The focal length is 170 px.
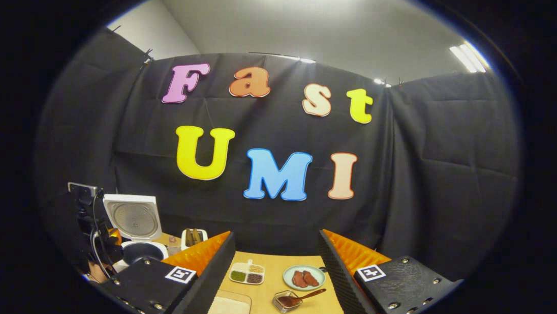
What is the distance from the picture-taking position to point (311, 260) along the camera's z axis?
70.6 cm

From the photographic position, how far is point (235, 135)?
83.5cm

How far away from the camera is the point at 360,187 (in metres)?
0.910

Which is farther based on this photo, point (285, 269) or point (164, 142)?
point (164, 142)

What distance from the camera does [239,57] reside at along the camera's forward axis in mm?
844

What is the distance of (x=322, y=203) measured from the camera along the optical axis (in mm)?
888

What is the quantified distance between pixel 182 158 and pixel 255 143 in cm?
41.3

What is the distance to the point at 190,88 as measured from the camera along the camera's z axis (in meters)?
0.775

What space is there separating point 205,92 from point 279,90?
0.427 m

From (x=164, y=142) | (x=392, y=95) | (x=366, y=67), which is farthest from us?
(x=366, y=67)

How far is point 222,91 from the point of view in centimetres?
82.3

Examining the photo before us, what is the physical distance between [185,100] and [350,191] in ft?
3.764

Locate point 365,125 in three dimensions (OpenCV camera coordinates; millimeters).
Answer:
(568, -236, 945)

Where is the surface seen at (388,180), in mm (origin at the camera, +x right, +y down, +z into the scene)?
(699, 162, 863)

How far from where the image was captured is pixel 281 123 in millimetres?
873

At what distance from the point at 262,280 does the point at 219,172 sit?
0.649 metres

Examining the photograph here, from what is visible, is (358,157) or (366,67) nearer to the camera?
(358,157)

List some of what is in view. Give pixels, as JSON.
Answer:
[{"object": "cooker", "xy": [134, 224]}, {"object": "wooden spoon", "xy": [308, 295]}, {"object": "glass bowl", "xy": [285, 302]}]
